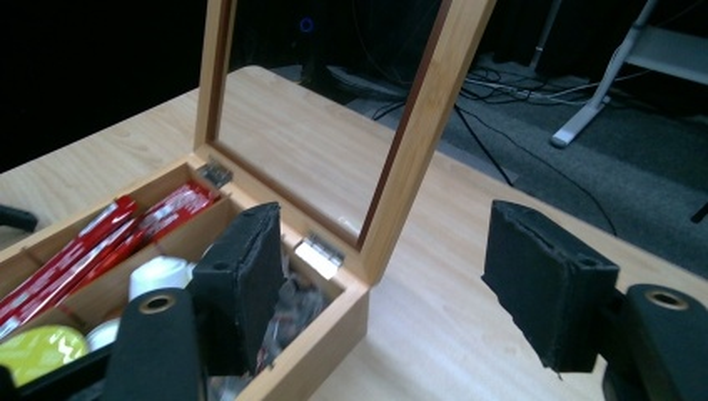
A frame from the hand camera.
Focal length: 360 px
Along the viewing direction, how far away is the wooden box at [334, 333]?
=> 24.4 cm
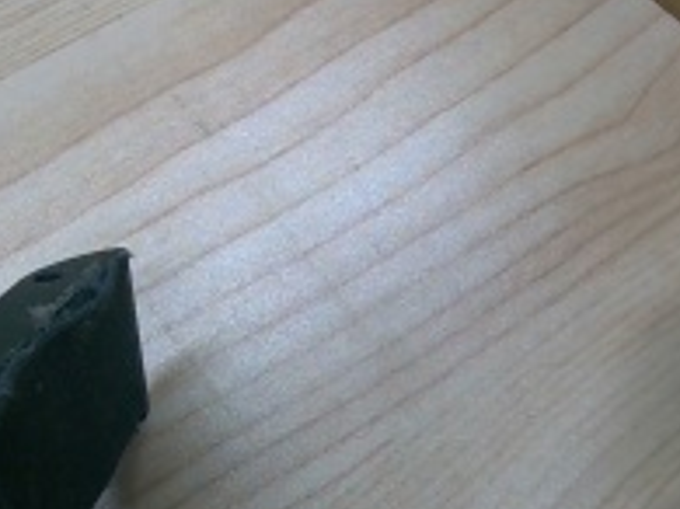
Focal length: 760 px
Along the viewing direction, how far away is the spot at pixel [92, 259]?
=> 8.6 cm
